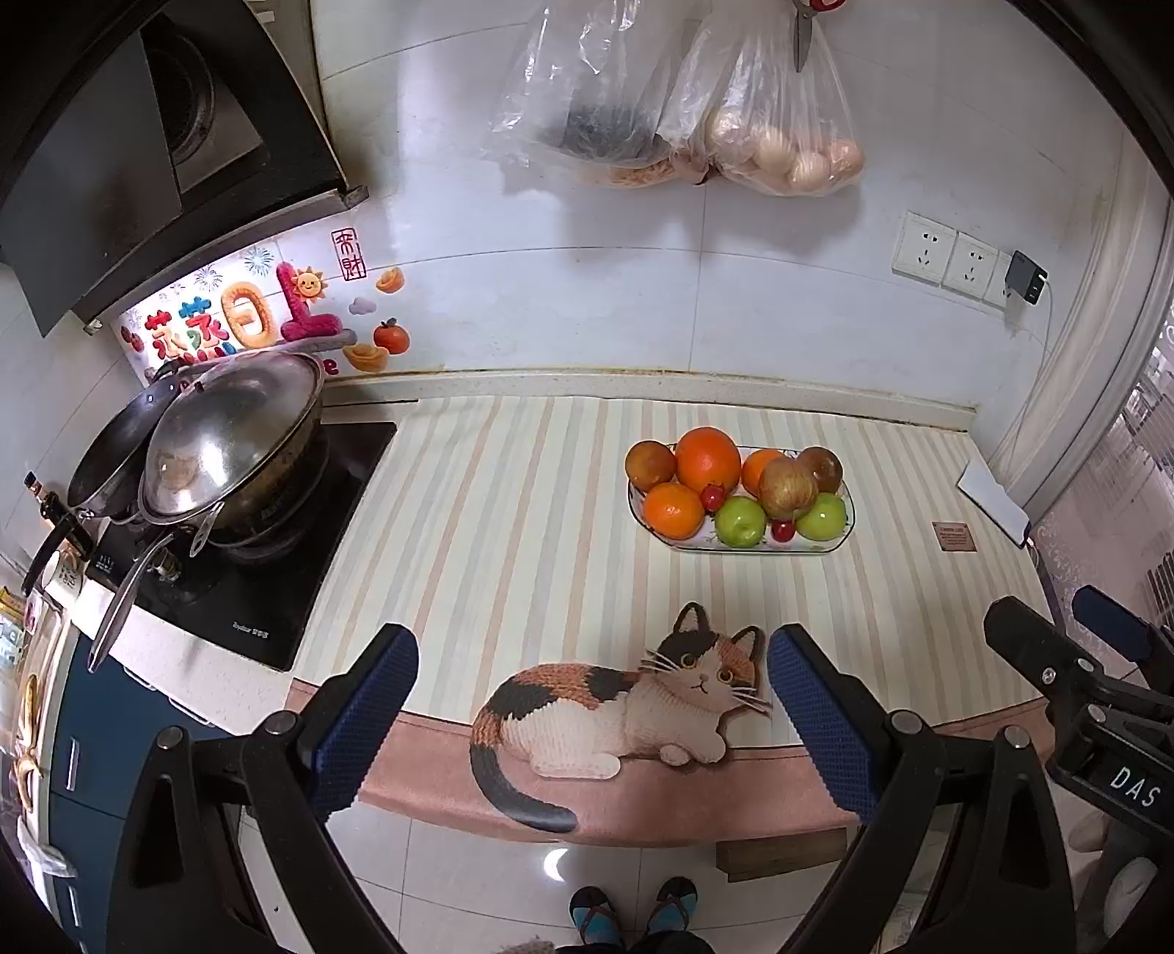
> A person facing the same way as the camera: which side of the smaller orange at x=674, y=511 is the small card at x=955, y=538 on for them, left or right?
right
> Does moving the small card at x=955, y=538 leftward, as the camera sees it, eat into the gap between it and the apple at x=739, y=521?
yes
